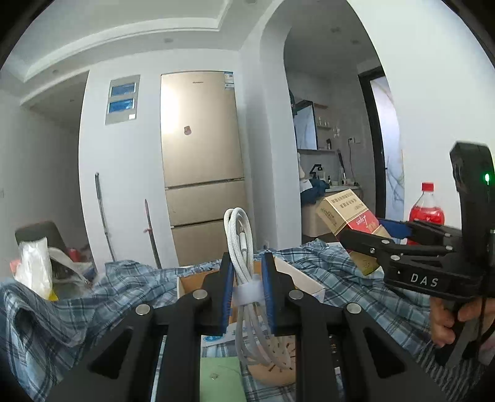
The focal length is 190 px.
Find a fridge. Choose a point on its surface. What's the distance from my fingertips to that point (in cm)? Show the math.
Where the fingertips would meet: pixel (247, 258), depth ≈ 13.1 cm
Fridge: pixel (203, 172), depth ≈ 117.6 cm
Forward = object depth − fingertip depth = 117.6 − 13.1 = 104.5 cm
Right of the fingertips ≈ -27.8 cm
Down from the fingertips ≈ -26.5 cm
Distance = √(forward² + right² + down²) = √(104.5² + (-27.8)² + (-26.5)²) = 111.3 cm
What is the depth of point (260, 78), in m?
1.33
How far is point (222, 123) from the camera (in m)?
1.17
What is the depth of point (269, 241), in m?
1.64
